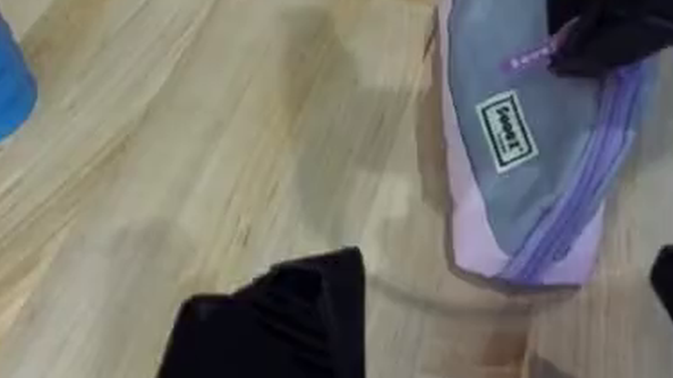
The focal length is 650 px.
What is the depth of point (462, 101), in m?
0.326
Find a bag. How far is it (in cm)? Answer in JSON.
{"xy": [539, 126], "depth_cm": 29.7}
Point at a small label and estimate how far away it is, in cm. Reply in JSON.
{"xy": [500, 111], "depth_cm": 30.9}
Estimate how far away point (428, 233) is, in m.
0.337
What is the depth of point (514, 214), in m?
0.297
